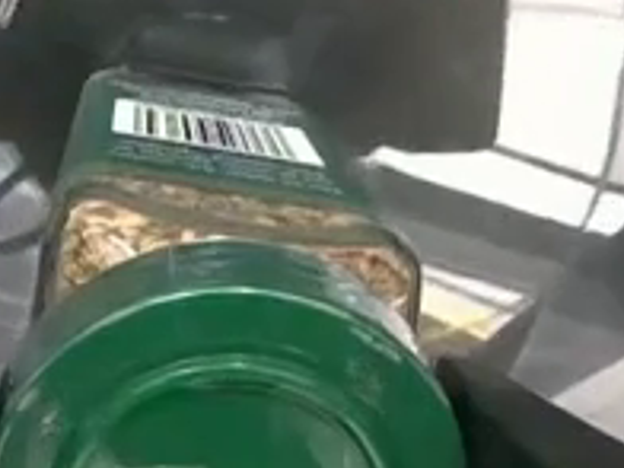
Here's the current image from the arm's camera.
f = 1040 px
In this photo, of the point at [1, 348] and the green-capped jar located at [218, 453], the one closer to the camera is the green-capped jar located at [218, 453].
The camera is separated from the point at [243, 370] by 0.089 m.
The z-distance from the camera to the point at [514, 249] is 0.219 m.
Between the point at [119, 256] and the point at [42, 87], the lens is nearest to the point at [119, 256].
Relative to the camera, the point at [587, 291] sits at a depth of 0.223 m.
